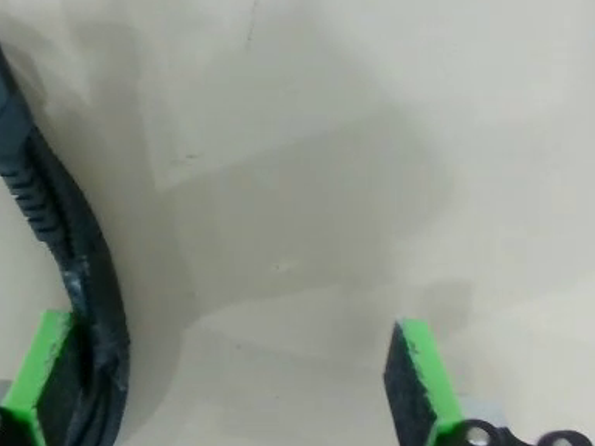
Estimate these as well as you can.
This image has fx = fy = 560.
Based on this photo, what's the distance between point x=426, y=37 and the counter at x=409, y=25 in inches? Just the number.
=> 0.2
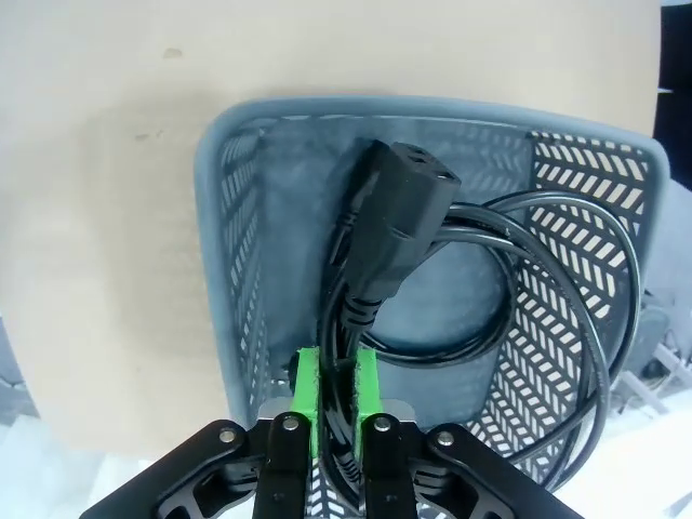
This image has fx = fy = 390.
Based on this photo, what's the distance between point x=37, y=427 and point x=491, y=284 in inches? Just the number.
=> 72.9
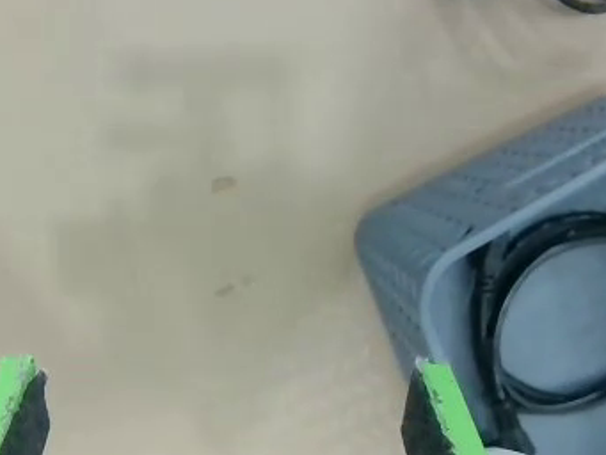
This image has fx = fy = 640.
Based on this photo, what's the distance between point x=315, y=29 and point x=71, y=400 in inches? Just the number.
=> 9.8
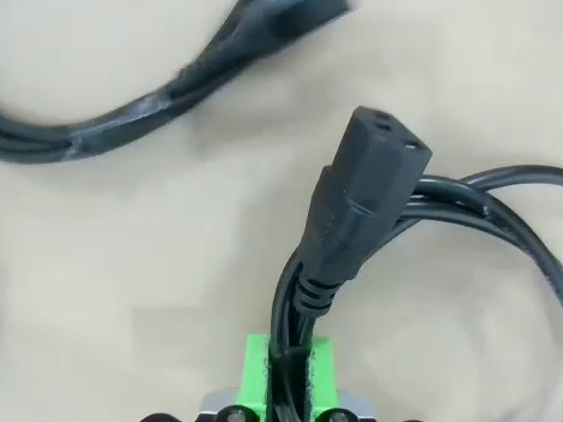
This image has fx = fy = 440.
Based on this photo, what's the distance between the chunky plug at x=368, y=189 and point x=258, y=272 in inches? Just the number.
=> 2.8
